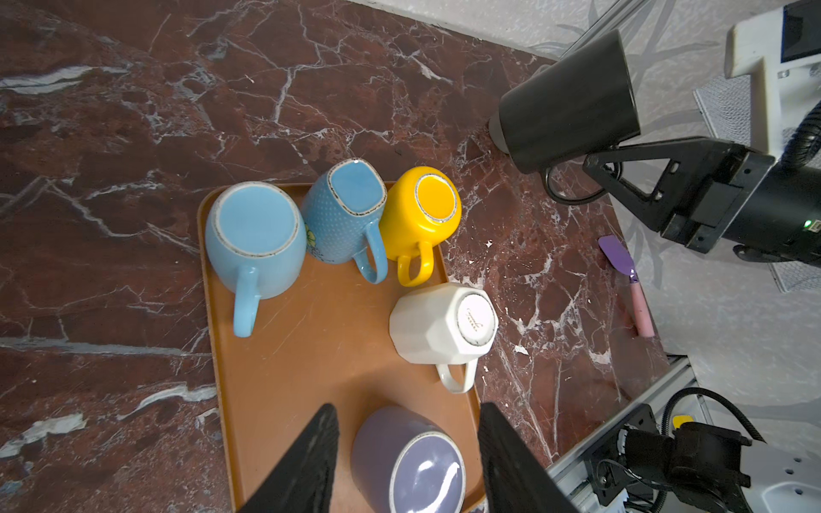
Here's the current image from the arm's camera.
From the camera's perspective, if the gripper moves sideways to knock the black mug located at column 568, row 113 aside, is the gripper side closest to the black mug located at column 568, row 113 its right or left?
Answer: right
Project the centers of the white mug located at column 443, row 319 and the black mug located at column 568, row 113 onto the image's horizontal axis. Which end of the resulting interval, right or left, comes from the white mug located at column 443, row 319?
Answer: left
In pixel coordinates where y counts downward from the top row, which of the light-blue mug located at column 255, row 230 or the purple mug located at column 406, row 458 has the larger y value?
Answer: the purple mug
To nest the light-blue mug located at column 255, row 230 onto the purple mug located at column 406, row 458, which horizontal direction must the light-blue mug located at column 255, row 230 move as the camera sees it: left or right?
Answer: right
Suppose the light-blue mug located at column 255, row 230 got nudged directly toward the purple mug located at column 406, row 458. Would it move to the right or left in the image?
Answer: right
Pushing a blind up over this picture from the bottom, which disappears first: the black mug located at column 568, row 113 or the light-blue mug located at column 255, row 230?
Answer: the light-blue mug
